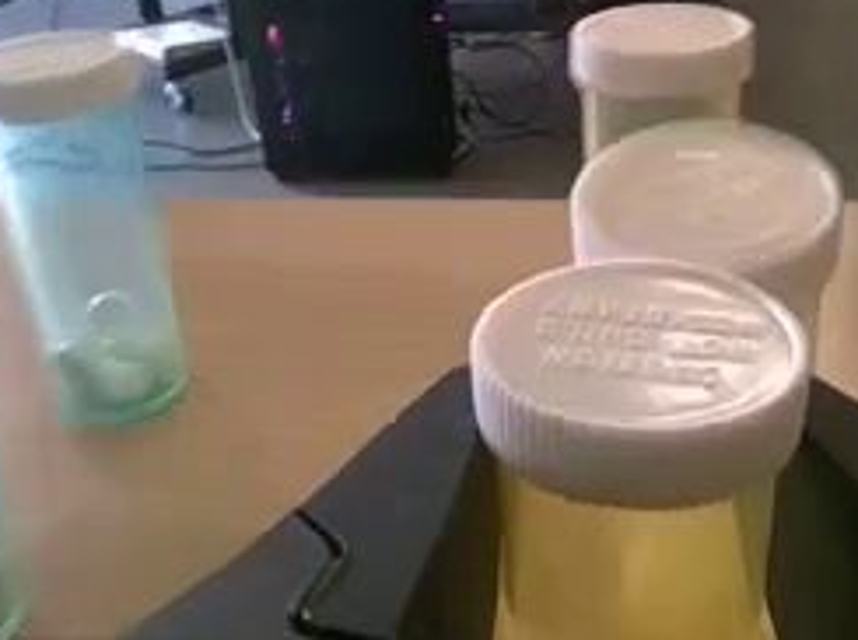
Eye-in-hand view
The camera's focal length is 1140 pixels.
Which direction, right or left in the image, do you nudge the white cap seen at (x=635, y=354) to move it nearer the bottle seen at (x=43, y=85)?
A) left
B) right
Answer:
A
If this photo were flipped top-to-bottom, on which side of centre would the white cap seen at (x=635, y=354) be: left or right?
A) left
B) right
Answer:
B
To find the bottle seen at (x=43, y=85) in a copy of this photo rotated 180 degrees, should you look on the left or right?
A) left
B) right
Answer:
B
